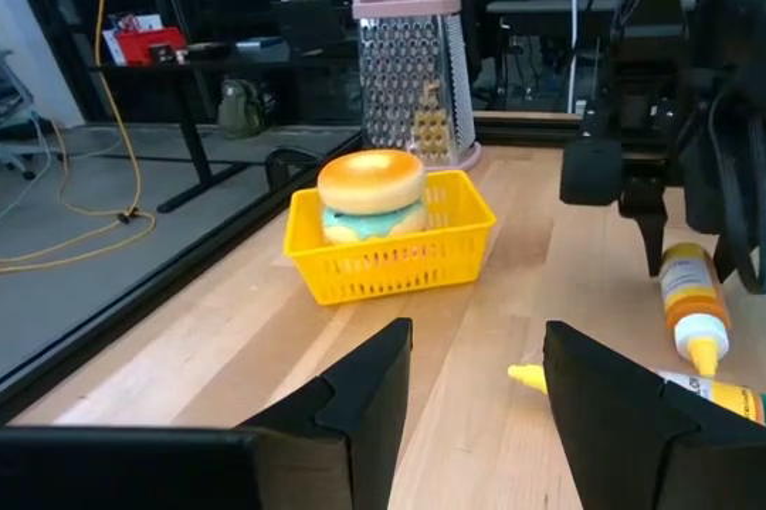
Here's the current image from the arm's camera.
To grab the orange-bodied food colouring bottle, do I steer left or right?
(A) left
(B) right
-> B
Is the donut seen at column 373, row 179 located on the left relative to the gripper in this image?
(A) Yes
(B) No
-> A
Verify: TCP axis passes within 3 centimeters of the basket seen at column 426, row 259.
(A) No
(B) Yes
-> A
the depth at the basket seen at column 426, row 259?
(A) 154.5 centimeters
(B) 329.8 centimeters
(C) 72.4 centimeters
(D) 33.9 centimeters
-> D
Along the gripper's pointing direction, would the orange-bodied food colouring bottle lie beyond a 30 centimeters advance?
(A) No
(B) Yes
-> A
Along the gripper's forward direction, how far do the fingertips have left to the donut seen at column 373, row 179?
(A) 43.7 centimeters
(B) 23.2 centimeters
-> B
